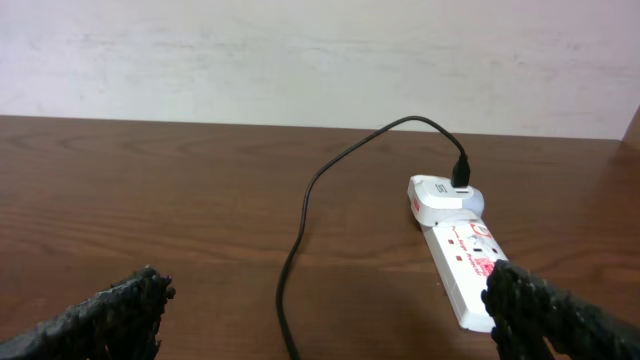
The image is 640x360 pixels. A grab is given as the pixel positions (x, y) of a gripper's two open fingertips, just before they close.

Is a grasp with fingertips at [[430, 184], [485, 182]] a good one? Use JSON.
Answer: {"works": true}

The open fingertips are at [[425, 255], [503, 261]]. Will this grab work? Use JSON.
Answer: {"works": true}

